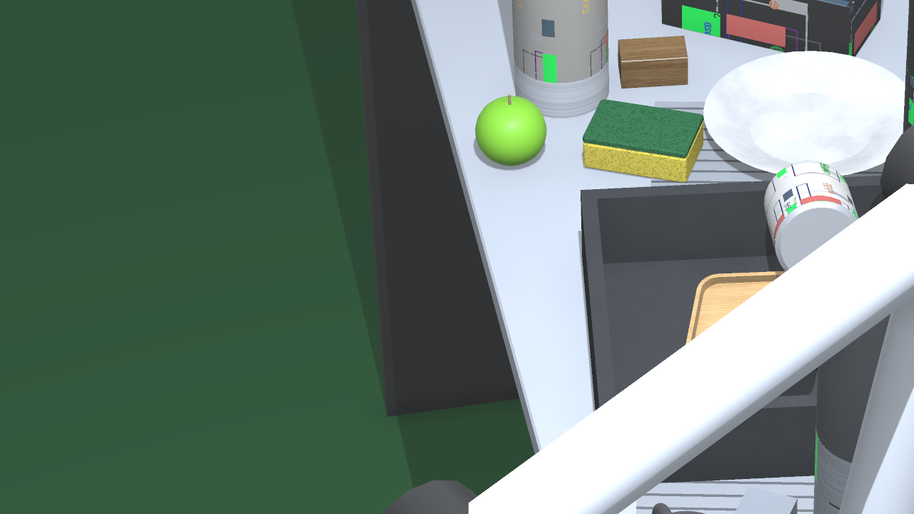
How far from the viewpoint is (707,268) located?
9.998ft

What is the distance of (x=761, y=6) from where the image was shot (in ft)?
10.780

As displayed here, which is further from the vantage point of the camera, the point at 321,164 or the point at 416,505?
the point at 321,164

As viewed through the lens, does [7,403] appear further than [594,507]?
Yes

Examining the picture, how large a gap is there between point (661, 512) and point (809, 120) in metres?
0.617

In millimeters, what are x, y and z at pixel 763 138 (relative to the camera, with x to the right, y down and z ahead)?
(281, -109, 3192)

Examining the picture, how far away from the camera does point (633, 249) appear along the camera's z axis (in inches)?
120.05

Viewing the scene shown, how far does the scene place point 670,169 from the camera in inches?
123.77

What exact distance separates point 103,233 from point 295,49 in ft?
1.579

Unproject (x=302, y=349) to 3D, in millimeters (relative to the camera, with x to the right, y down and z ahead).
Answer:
(-198, 118, 4466)

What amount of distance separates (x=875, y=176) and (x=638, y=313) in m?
0.238

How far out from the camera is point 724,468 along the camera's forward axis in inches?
111.30

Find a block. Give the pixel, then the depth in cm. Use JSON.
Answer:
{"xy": [653, 61], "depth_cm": 325.4}

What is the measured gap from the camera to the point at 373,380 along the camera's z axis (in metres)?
4.411

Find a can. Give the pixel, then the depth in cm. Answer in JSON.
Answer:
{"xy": [806, 209], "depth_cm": 287.0}

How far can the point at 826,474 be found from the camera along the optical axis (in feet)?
8.662

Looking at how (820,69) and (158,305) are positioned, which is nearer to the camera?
(820,69)

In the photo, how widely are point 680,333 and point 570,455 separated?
28.48 inches

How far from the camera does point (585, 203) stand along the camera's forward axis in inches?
118.46
